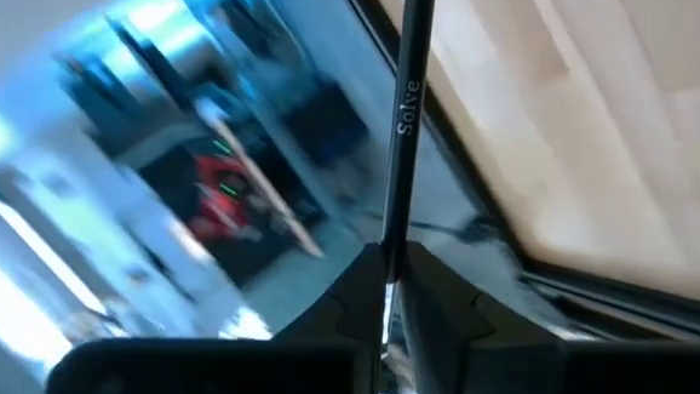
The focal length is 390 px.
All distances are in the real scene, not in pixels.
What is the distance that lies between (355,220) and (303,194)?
0.47m

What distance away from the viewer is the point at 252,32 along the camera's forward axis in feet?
10.10

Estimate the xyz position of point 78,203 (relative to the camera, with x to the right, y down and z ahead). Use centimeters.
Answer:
(-186.8, 4.1, 270.9)

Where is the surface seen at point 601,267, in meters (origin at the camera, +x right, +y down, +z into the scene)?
(0.219, 0.061, 0.335)

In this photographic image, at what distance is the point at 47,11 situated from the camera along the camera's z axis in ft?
8.82

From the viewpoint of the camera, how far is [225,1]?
119.76 inches

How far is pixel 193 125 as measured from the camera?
9.709ft

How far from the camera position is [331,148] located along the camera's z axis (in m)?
3.15

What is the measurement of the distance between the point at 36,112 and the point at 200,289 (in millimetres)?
1628

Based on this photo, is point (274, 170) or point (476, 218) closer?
point (476, 218)

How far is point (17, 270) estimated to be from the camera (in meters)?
2.60

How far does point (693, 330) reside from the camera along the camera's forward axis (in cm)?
28.1

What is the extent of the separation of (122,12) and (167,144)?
1.01m

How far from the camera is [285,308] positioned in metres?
3.05

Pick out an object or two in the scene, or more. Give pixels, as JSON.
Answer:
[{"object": "thin dark brush handle", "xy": [407, 107]}]

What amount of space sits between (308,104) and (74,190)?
1.76m
